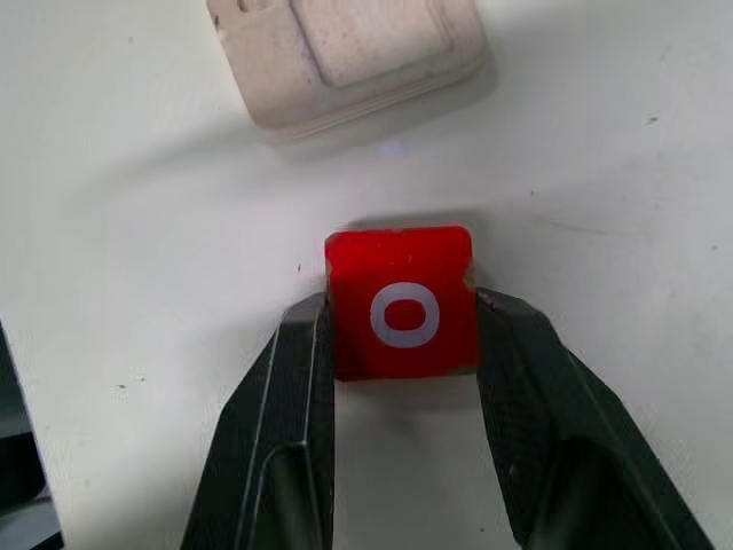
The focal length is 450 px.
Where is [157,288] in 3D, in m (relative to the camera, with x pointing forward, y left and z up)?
(0.115, 0.051, -0.004)

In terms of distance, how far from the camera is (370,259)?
0.094m

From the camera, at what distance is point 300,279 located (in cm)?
11.5

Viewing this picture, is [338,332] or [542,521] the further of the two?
[338,332]

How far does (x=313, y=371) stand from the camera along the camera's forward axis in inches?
2.71

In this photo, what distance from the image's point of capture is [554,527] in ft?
0.213

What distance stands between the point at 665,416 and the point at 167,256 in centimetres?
13.1

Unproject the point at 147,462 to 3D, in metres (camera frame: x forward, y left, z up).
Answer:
(0.110, 0.052, -0.046)

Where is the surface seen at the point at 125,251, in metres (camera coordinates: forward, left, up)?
(0.116, 0.060, 0.006)

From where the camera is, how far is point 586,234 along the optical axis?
11.7cm

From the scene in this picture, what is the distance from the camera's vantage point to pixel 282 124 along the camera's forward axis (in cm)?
11.6

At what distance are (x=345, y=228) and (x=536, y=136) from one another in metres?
0.057

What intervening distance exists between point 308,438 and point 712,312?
0.112m

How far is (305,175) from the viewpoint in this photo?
0.382 feet

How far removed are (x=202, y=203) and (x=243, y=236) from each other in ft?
0.046

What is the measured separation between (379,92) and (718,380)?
112 mm

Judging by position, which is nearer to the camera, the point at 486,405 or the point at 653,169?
the point at 486,405

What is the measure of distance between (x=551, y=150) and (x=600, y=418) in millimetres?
80

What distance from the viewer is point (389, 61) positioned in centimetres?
11.5

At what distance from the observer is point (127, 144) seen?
0.118 metres

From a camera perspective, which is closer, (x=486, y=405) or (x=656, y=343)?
(x=486, y=405)
